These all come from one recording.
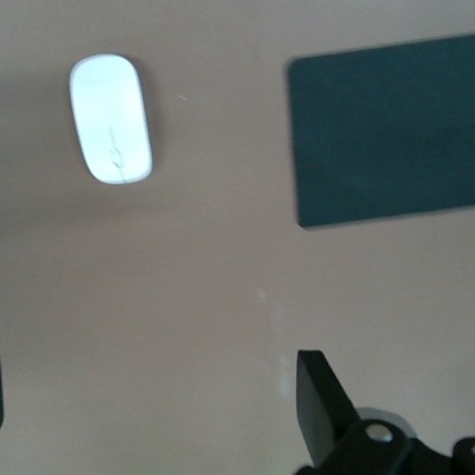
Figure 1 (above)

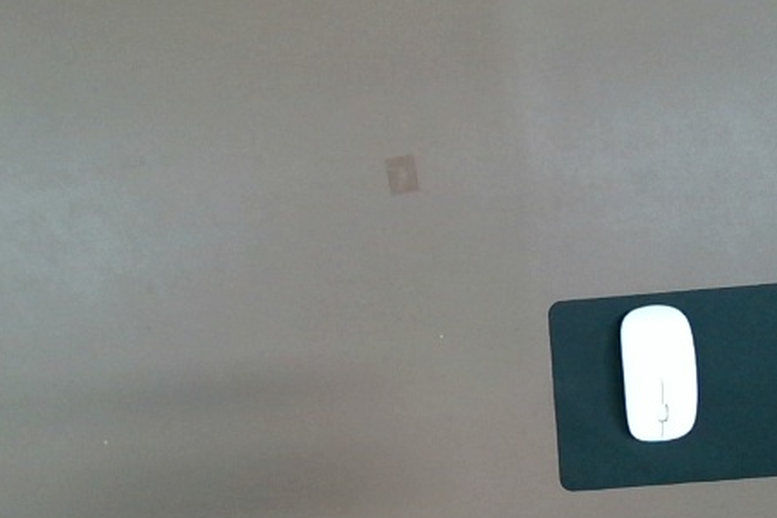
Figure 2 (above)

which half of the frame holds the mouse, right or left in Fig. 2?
right

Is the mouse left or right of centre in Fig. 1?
left

